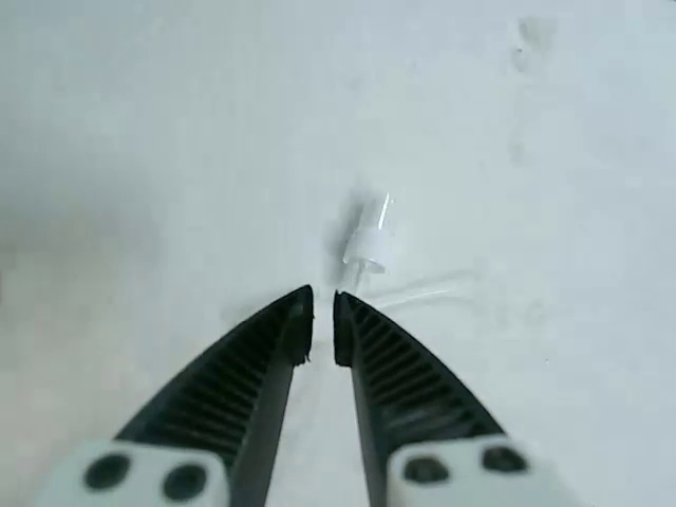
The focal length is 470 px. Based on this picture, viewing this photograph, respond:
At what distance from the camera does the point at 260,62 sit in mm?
324

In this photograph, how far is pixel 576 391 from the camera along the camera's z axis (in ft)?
1.067

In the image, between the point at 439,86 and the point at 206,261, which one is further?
the point at 439,86

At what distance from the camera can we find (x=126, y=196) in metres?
0.275

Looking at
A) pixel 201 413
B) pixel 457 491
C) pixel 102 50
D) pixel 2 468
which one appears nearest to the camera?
pixel 457 491

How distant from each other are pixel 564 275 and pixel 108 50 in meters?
0.343

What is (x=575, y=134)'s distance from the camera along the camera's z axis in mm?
388

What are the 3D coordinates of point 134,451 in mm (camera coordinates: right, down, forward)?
(-34, 32, 77)

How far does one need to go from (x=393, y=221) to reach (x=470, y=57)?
0.158 metres

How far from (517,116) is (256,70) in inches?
7.98

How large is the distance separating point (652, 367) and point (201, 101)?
366 millimetres

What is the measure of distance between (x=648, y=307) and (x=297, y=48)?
12.68 inches

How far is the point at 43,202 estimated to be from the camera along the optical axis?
0.261m

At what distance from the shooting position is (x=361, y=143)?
33.0 cm

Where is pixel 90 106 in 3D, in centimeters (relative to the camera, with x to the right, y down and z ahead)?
(-15.3, -8.8, 28.4)

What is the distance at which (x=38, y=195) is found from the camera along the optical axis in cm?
26.2

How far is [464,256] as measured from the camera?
0.331 m

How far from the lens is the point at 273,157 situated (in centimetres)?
30.8

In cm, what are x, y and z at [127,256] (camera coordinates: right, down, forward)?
(-12.2, 0.1, 26.6)

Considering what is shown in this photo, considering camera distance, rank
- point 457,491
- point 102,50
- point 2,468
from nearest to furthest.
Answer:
point 457,491 → point 2,468 → point 102,50

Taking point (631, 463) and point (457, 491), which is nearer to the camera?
point (457, 491)

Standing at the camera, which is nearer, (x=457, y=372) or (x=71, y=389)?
(x=71, y=389)

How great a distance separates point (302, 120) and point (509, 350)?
0.209m
